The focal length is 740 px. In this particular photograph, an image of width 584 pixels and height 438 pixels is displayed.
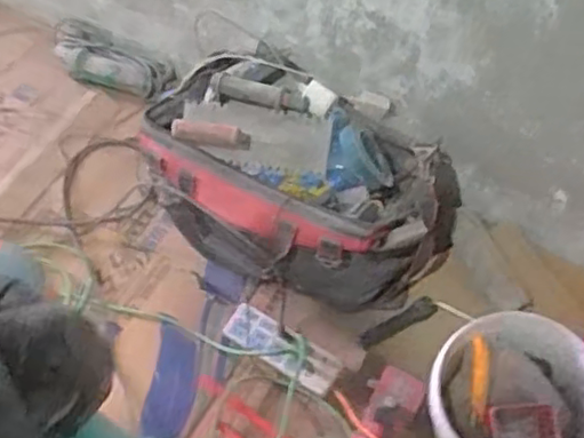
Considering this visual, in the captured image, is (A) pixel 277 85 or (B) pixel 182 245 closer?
(A) pixel 277 85

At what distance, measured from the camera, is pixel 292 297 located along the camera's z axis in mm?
1407

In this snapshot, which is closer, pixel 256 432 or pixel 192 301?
pixel 256 432

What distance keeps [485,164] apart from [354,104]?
256 mm

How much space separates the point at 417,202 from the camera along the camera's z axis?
124.5 cm

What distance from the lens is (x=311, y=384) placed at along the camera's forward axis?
4.245ft

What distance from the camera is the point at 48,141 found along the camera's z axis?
159.1cm

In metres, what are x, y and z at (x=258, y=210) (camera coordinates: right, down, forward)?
(-0.055, -0.013, 1.211)

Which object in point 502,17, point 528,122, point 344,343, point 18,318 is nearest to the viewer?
point 18,318

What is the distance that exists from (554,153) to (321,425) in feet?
1.96

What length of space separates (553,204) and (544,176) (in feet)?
0.24

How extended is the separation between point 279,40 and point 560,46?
1.692 ft

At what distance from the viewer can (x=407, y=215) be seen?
3.976ft

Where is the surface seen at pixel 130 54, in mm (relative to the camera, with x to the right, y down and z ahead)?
(-357, -364, 1624)

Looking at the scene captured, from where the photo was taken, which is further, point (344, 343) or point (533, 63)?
point (344, 343)

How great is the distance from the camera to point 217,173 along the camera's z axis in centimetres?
124.8

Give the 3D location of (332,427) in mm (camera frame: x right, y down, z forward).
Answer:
(68, 352, 1249)

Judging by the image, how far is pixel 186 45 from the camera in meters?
1.55

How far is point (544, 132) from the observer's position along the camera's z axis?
119.8cm

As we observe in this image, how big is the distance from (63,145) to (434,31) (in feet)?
2.75

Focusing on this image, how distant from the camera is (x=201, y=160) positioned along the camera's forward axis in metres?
1.25

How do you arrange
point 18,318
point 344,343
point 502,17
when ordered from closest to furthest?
point 18,318 → point 502,17 → point 344,343

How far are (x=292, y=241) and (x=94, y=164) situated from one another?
549 millimetres
